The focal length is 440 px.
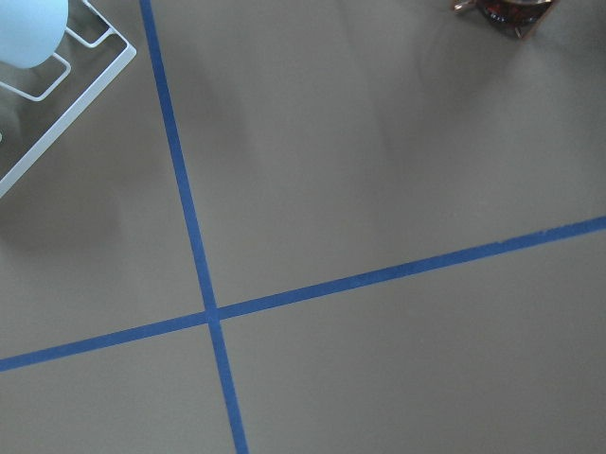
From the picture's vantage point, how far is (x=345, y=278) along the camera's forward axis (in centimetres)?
34.9

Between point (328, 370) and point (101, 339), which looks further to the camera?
point (101, 339)

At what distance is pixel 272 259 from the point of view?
1.169ft

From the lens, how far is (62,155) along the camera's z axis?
0.384m

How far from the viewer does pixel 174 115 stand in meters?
0.375

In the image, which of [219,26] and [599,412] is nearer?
[599,412]

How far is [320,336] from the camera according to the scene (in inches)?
13.67

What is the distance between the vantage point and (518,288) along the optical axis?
33.4 cm

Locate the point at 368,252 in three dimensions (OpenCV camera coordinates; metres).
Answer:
(0.052, 0.018, 0.348)

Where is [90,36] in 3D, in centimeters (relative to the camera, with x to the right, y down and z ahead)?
(-18.7, -17.0, 38.7)

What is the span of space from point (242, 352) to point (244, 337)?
0.48 inches

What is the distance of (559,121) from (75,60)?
0.407m

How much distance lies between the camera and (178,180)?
1.213ft

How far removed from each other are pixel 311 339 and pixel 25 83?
1.106 ft

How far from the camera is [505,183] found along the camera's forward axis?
341 mm

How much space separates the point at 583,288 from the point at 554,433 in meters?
0.109

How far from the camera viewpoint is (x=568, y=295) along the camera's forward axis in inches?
12.95

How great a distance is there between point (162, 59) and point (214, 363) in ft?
0.860

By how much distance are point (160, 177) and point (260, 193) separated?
0.088 meters

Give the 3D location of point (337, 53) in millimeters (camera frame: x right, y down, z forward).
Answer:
(28, -146, 364)

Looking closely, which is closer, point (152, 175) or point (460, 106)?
point (460, 106)
